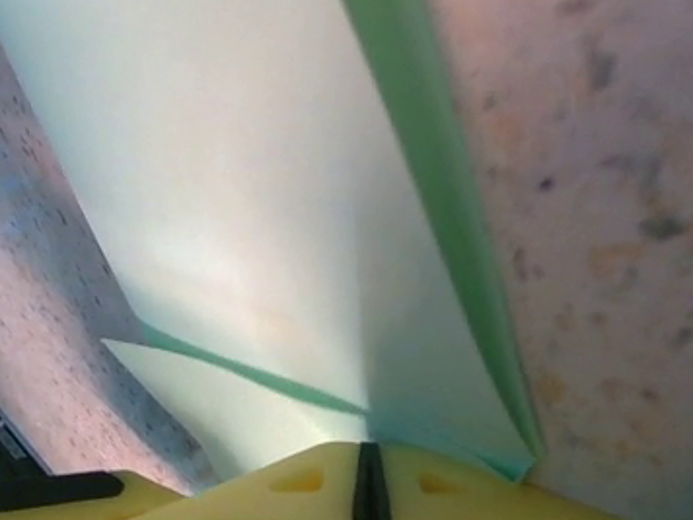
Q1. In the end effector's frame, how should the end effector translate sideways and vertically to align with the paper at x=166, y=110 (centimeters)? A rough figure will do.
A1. Left: 3 centimeters, then up: 4 centimeters.

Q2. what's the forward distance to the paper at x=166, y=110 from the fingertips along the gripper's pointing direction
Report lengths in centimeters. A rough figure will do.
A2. Roughly 3 centimeters.

